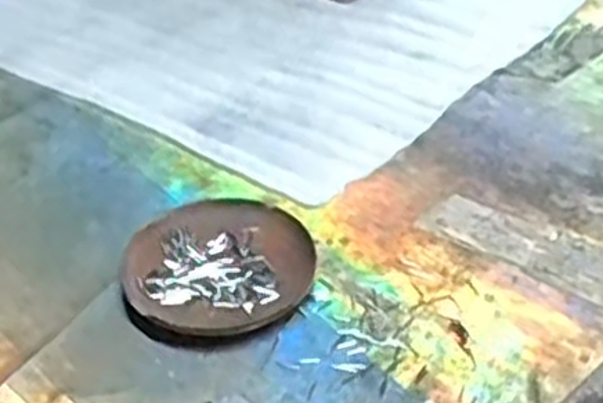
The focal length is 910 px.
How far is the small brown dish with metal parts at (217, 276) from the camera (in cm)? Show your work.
Edges: (120, 267), (317, 267)
Physical span ≈ 11.9 cm
Span in the image = 317 - 120 = 197 px
Depth = focal length * physical span / span in the image = 910 * 11.9 / 197 = 55.0 cm
